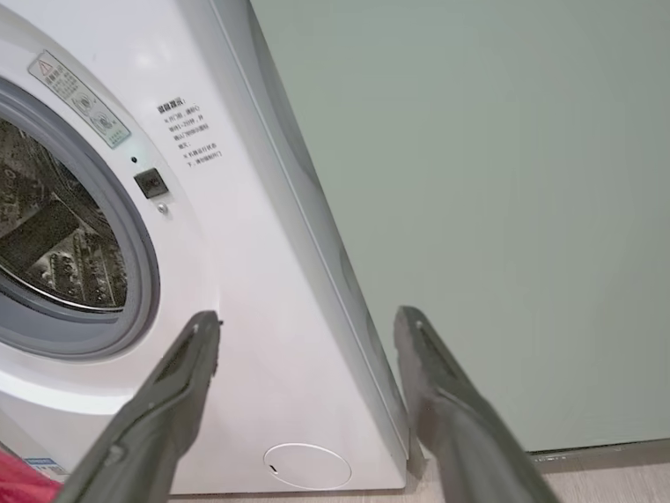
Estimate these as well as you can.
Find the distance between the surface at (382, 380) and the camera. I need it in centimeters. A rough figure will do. Roughly 47 cm
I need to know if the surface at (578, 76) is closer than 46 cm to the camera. Yes
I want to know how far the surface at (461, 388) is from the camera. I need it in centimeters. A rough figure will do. Roughly 8 cm
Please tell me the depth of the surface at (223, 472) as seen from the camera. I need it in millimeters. Roughly 585 mm
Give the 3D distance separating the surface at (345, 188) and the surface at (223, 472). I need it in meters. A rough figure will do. Roughly 0.47 m
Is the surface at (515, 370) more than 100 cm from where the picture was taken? No
